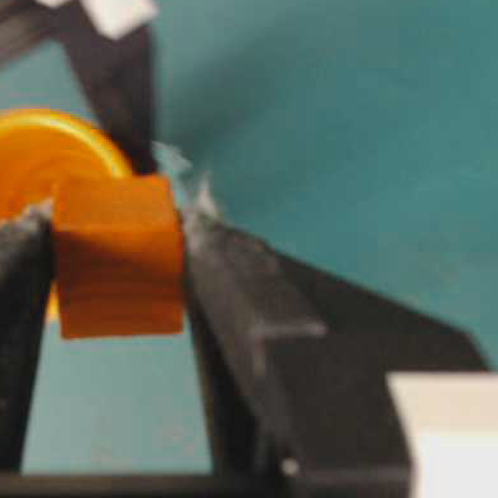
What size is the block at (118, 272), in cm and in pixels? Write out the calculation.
Real size ≈ 3.0 cm
Endpoints: (115, 177), (121, 335)
Size in the image = sqrt((121 - 115)^2 + (335 - 177)^2) = 158 px
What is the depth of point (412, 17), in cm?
35.1
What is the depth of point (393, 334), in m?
0.088
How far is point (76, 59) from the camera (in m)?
0.221
